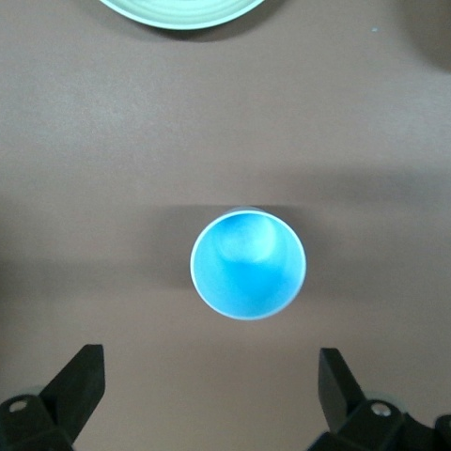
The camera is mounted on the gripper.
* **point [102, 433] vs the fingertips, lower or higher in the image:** Lower.
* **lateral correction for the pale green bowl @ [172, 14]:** Left.
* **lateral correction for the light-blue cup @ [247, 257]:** Right.
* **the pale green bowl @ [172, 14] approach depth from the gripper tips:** 13.0 centimeters.
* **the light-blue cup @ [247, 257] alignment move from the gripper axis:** 2.1 centimeters right; 2.2 centimeters up.
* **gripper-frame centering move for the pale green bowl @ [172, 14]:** 3.8 centimeters left; 21.5 centimeters up.
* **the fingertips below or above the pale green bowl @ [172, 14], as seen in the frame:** Below.
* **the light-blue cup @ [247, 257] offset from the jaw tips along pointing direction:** 16.6 centimeters.
